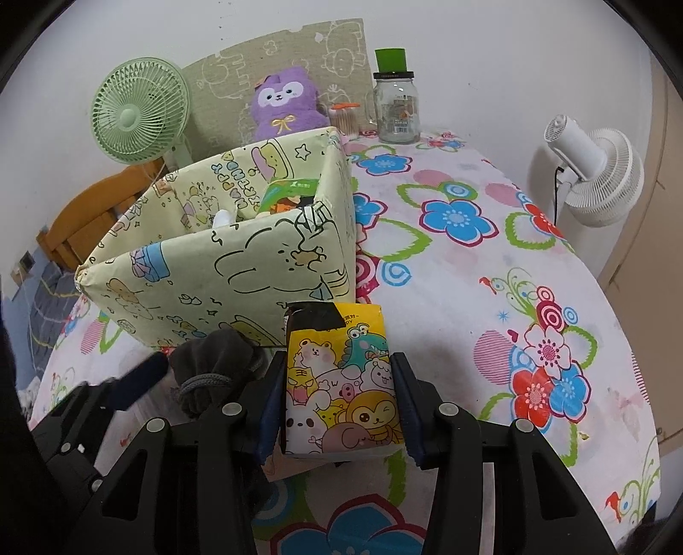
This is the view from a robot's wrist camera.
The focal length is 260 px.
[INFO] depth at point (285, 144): 7.9 inches.
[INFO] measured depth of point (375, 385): 3.9 inches.
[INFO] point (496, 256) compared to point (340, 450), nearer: Point (340, 450).
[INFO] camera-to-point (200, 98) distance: 16.8 inches.
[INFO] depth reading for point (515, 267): 7.3 inches.
